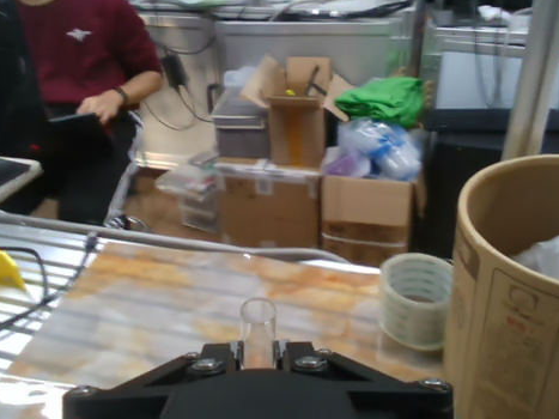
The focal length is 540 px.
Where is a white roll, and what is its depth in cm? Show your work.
Position in the image: (417, 274)
Opposite edges: (412, 347), (417, 254)
Span in the image = sqrt((417 - 412)^2 + (347 - 254)^2) = 93 px
Actual span: about 11.1 cm
Distance from the camera = focal length * actual span / span in the image = 540 * 11.1 / 93 = 64.5 cm
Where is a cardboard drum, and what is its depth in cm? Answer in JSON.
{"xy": [547, 335], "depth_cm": 40.8}
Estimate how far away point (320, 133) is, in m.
1.827
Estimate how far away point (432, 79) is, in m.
1.956
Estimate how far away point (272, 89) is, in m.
1.924
